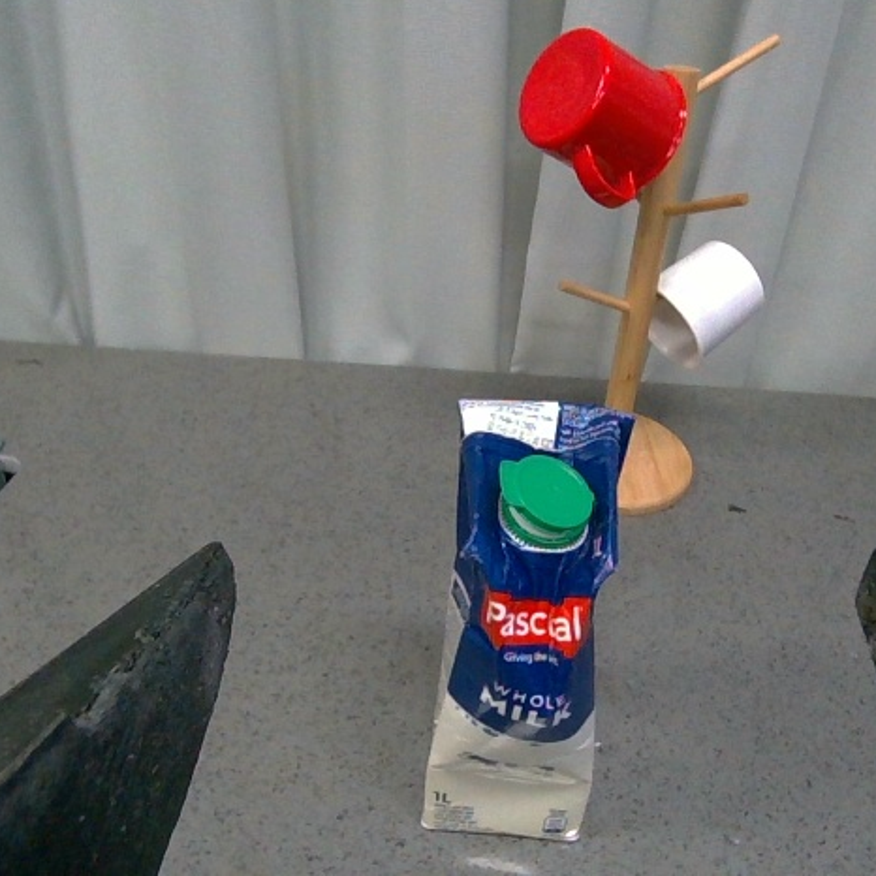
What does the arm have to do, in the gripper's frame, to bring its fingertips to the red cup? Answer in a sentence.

The gripper-frame move from the fingertips to the red cup is 0.056 m to the right, 0.020 m up and 0.342 m forward.

